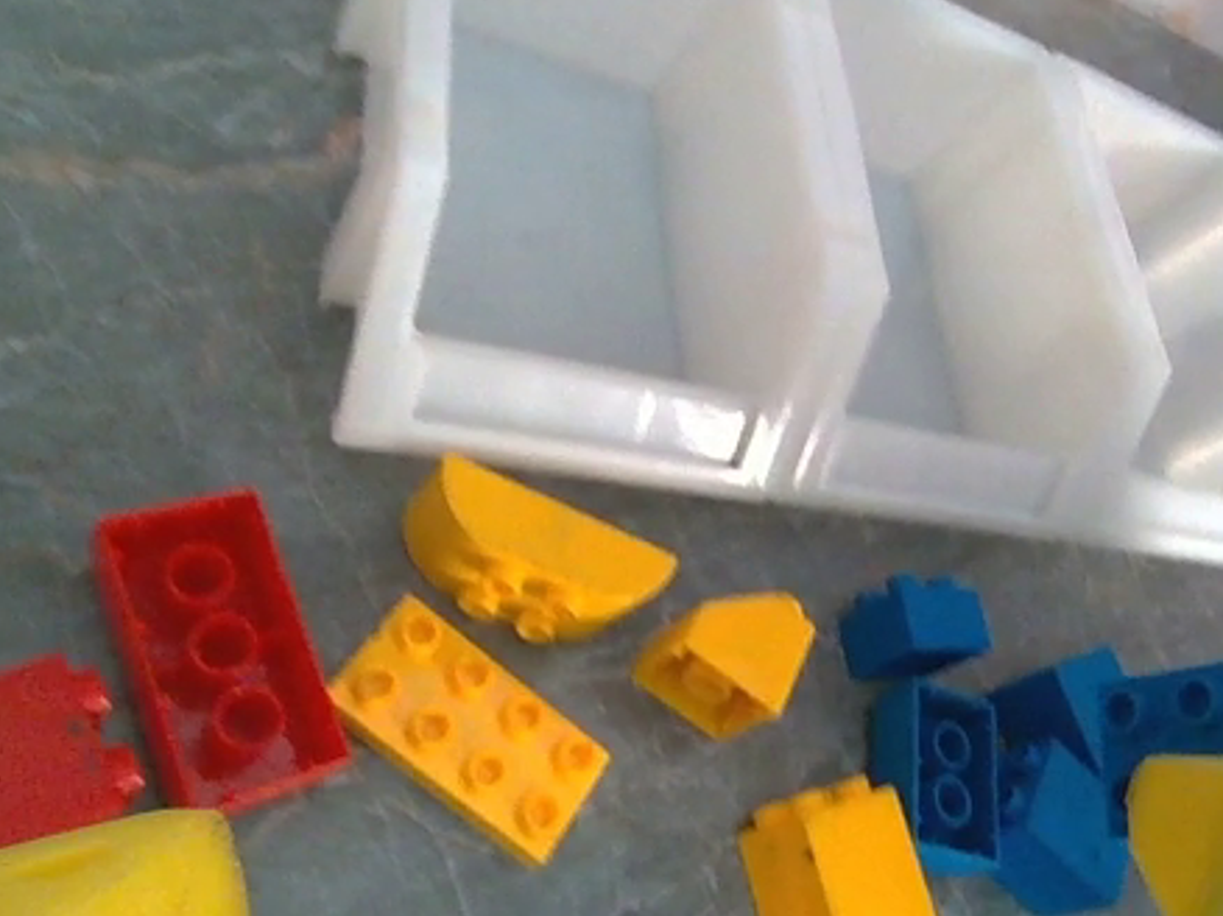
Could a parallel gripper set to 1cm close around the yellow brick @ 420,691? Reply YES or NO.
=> NO.
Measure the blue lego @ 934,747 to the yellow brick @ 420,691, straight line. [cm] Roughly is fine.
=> Roughly 14cm.
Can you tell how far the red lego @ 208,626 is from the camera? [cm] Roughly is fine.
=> The camera is 22cm from the red lego @ 208,626.
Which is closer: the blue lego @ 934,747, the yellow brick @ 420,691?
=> Looks like the yellow brick.
